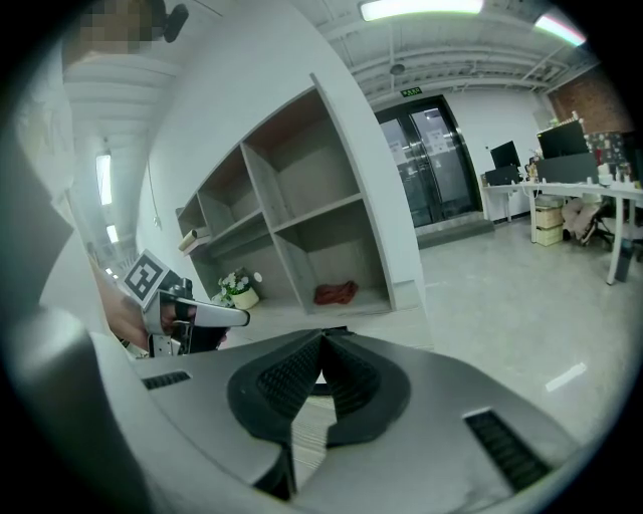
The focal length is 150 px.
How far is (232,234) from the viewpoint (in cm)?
55.7

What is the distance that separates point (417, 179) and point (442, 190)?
0.515 m

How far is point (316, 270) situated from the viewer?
0.534 metres

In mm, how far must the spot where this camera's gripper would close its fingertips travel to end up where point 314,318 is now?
336

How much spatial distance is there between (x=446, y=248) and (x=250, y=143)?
2869 mm

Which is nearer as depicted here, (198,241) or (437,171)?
(198,241)

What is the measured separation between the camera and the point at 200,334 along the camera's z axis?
16.2 centimetres

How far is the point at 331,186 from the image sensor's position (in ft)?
1.372

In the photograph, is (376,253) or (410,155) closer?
(376,253)

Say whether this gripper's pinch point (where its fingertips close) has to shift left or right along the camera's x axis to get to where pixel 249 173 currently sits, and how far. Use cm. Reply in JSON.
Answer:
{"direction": "left", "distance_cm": 19.3}

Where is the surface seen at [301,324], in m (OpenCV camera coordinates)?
(-0.063, 0.204, 0.405)

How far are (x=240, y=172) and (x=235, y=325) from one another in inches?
20.78

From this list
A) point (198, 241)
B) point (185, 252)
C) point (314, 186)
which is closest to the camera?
point (314, 186)

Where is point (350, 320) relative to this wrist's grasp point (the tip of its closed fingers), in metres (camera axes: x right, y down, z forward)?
(0.072, 0.116, 0.249)

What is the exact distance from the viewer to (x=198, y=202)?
21.01 inches

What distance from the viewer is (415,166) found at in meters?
2.292

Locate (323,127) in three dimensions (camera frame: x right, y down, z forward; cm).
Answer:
(-0.3, -36.5, 36.6)

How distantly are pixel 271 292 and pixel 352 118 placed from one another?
2.367 feet

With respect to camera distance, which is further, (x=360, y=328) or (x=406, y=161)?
(x=406, y=161)

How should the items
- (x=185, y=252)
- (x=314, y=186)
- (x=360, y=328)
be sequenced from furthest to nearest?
1. (x=185, y=252)
2. (x=314, y=186)
3. (x=360, y=328)

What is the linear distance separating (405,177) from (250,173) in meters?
2.948

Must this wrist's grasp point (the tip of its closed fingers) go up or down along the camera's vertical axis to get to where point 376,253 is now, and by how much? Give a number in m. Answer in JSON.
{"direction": "up", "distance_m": 0.052}

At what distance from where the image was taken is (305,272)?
487 millimetres

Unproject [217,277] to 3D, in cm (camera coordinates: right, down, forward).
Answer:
(-60.3, 13.8, 75.0)

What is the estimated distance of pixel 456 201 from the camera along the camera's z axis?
218.1 cm

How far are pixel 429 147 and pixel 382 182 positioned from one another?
2.970 m

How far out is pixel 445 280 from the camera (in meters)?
1.446
